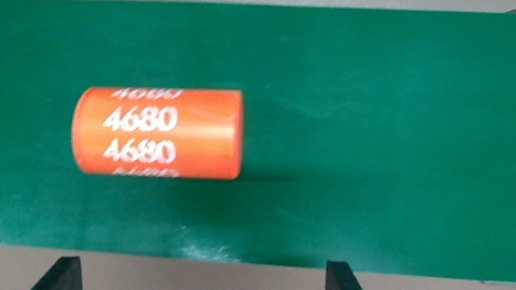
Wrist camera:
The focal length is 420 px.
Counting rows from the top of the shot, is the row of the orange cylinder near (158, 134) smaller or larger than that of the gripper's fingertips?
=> smaller
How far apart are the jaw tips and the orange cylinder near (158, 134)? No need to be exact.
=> 9 cm
